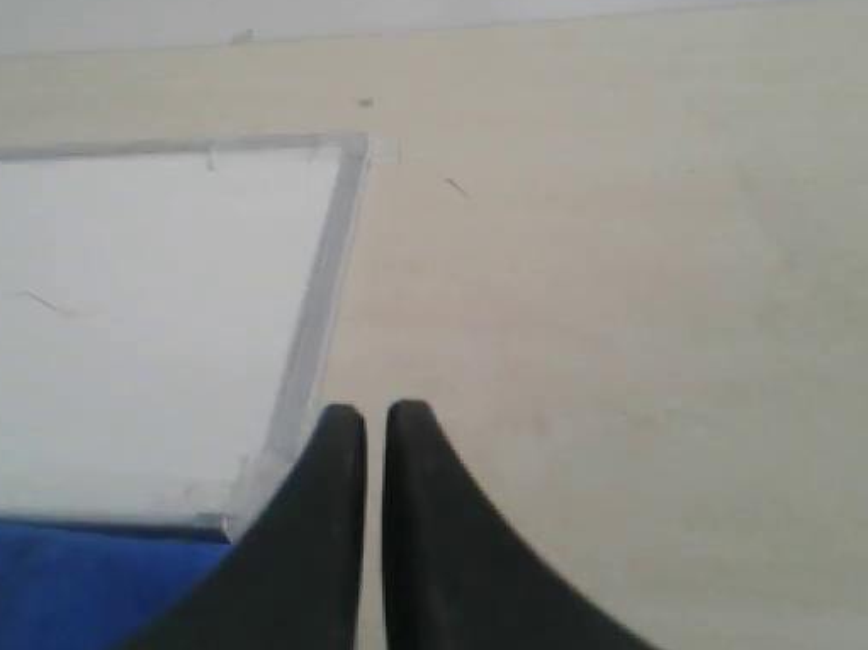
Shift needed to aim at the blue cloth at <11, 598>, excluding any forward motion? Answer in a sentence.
Correction is 11.7 cm to the left and 13.2 cm down.
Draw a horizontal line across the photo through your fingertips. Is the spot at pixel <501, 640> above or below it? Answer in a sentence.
In the photo, the spot at pixel <501, 640> is below the fingertips.
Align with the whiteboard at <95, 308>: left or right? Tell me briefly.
From what I can see, left.
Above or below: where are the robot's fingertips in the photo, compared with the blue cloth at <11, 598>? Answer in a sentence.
The robot's fingertips appear above the blue cloth at <11, 598> in the photo.
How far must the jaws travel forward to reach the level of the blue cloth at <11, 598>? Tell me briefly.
11.5 cm or so.
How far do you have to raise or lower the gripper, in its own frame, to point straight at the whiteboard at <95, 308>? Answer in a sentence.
The TCP, moving up or down in the gripper's own frame to center on the whiteboard at <95, 308>, needs to go 11.6 cm down.
